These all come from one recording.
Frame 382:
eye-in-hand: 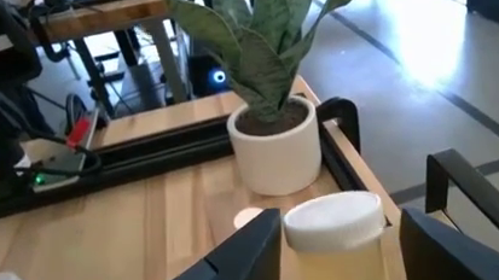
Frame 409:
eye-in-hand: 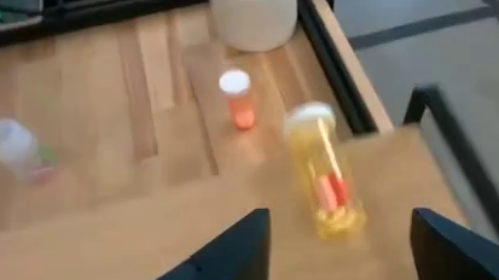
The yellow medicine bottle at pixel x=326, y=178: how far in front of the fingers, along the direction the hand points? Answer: Approx. 8.5 cm.
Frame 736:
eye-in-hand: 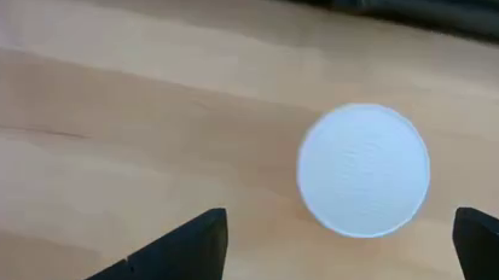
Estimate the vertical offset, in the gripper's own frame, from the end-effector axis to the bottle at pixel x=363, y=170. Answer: 0.4 cm up in the wrist view.
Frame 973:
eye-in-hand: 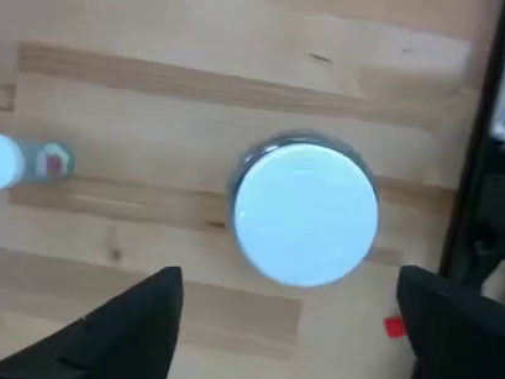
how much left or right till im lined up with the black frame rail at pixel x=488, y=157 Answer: 11.9 cm right, approximately.
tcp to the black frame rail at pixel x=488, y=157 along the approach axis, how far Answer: 12.6 cm forward.
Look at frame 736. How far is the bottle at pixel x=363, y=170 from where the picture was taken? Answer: Maybe 13.9 cm.
